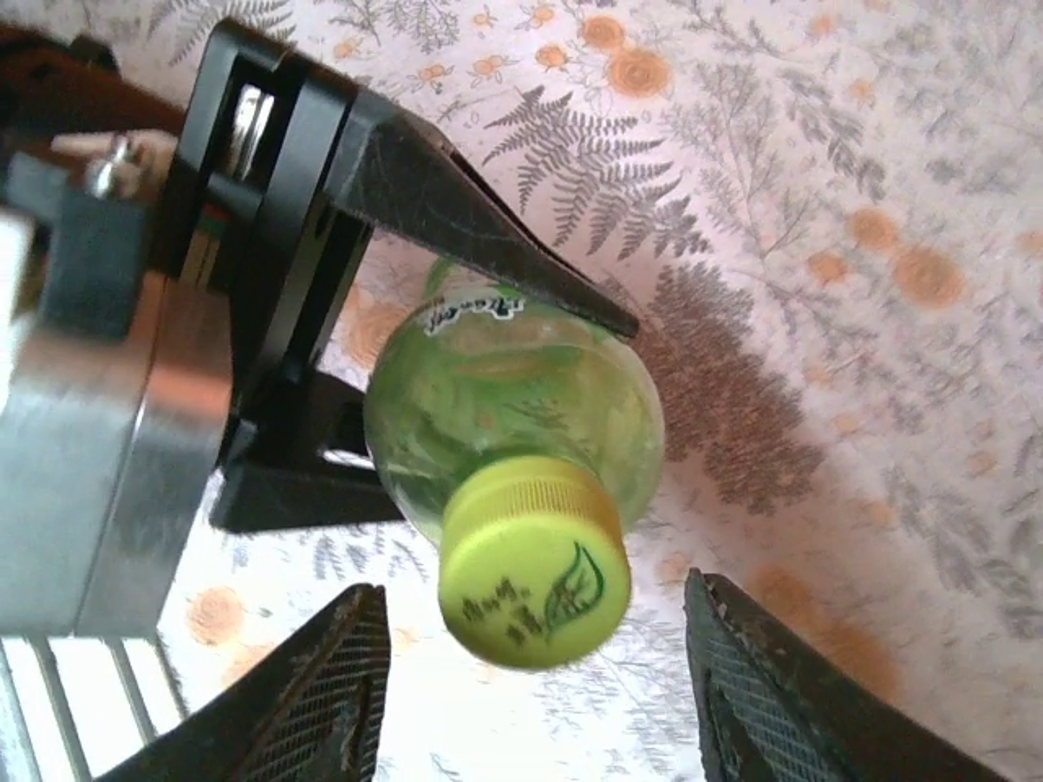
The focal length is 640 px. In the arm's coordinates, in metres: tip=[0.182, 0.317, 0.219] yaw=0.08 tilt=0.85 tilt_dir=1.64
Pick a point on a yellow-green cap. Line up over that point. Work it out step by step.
Yellow-green cap: pixel (533, 574)
Where the gripper would land: (537, 609)
Offset right in the image ≈ 0.000 m
Offset up in the image ≈ 0.004 m
Image right, in the arm's axes = (cos(yaw), sin(yaw)) = (cos(0.08), sin(0.08)) = (0.997, 0.080)
Image up, in the arm's axes = (-sin(yaw), cos(yaw)) = (-0.080, 0.997)
Move = offset right × image right + offset up × image up = 0.000 × (0.997, 0.080) + 0.004 × (-0.080, 0.997) = (0.000, 0.004) m
Goal = tip + move = (0.182, 0.317) + (0.000, 0.004) = (0.182, 0.321) m
Length of the move = √(0.000² + 0.004²) = 0.004 m
Lined up before the move (within 0.02 m)? 0.004 < 0.02, so yes
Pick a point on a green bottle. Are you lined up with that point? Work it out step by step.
Green bottle: pixel (515, 416)
Where the gripper would land: (537, 609)
Offset right in the image ≈ -0.002 m
Offset up in the image ≈ 0.033 m
Image right, in the arm's axes = (cos(yaw), sin(yaw)) = (cos(0.08), sin(0.08)) = (0.997, 0.080)
Image up, in the arm's axes = (-sin(yaw), cos(yaw)) = (-0.080, 0.997)
Move = offset right × image right + offset up × image up = -0.002 × (0.997, 0.080) + 0.033 × (-0.080, 0.997) = (-0.005, 0.033) m
Goal = tip + move = (0.182, 0.317) + (-0.005, 0.033) = (0.177, 0.350) m
Length of the move = √((-0.005)² + 0.033²) = 0.033 m
Lined up (within 0.02 m)? 0.033 ≥ 0.02, so no
